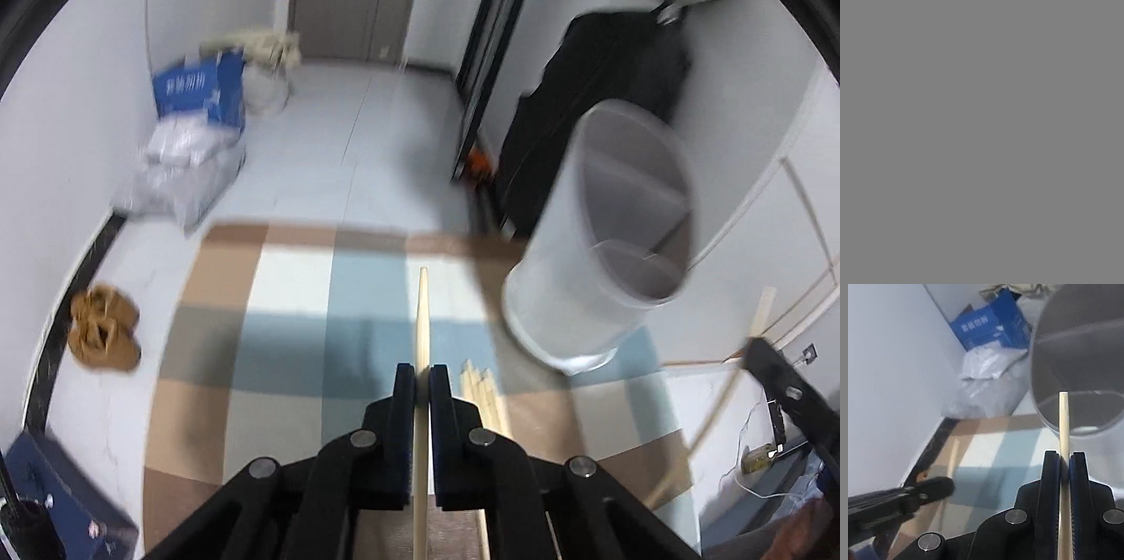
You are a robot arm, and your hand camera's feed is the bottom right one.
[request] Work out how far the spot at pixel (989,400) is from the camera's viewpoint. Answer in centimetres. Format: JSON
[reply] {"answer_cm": 115.9}
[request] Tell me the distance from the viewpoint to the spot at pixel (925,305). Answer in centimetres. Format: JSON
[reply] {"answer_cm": 131.7}
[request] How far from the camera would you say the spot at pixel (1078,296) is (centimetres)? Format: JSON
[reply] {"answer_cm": 21.5}
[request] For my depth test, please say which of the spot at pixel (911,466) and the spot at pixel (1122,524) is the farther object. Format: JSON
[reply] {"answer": "spot at pixel (911,466)"}
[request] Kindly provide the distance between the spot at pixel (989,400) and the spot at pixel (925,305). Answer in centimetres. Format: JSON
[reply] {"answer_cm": 61.0}
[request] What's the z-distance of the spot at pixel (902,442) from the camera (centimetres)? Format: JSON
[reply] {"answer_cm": 120.7}
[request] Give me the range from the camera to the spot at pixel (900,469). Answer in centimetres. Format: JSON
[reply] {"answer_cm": 118.8}
